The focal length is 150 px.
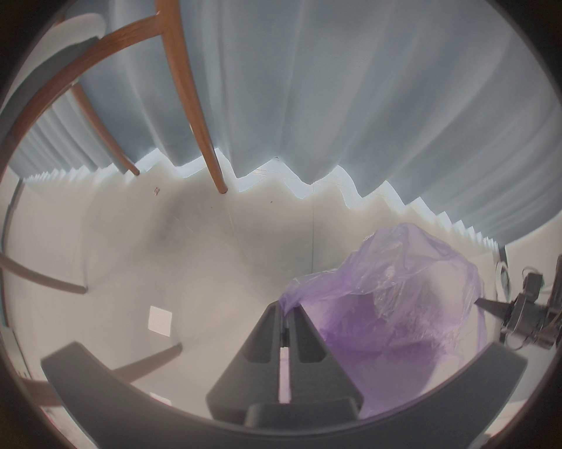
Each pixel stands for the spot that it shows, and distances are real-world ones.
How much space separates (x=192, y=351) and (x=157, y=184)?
0.488m

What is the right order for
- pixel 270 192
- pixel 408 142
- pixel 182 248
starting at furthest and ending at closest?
pixel 270 192
pixel 182 248
pixel 408 142

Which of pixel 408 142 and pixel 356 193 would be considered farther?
pixel 356 193

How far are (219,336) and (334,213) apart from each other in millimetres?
441

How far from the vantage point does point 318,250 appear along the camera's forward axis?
0.387m

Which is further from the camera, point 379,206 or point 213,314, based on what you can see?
point 379,206

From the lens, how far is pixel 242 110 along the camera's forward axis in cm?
23.9

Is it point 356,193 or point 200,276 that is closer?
point 200,276

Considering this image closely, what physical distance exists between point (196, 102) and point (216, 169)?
0.529ft

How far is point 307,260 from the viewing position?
374 mm

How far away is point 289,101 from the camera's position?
264 mm

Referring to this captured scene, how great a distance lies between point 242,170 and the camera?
1.249 feet

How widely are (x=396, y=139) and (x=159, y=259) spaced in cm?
64.5

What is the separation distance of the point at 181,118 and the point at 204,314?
1.591 ft

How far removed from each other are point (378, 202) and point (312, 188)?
0.259 meters

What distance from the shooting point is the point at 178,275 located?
31.6 centimetres

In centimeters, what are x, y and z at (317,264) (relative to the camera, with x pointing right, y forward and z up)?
(9.4, 37.4, -10.0)

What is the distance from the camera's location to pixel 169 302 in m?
0.289

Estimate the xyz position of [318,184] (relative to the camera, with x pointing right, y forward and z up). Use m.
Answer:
(0.120, 0.466, 0.129)

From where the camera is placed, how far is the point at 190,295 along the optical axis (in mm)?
304

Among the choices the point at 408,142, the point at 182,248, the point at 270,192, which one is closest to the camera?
the point at 408,142

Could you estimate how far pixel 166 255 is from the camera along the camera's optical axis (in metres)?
0.328

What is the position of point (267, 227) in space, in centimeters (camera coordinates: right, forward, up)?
(-3.3, 39.2, -0.7)
